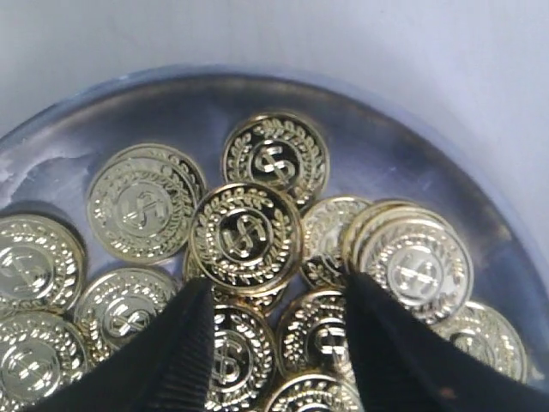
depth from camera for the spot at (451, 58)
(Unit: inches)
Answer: 5.7 inches
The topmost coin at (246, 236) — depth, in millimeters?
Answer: 128 millimeters
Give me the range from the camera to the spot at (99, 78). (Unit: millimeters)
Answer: 140 millimeters
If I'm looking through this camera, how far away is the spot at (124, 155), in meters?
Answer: 0.132 meters
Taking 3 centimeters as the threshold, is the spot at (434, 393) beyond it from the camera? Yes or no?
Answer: yes
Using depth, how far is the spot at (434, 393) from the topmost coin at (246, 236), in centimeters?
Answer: 7.4 centimeters
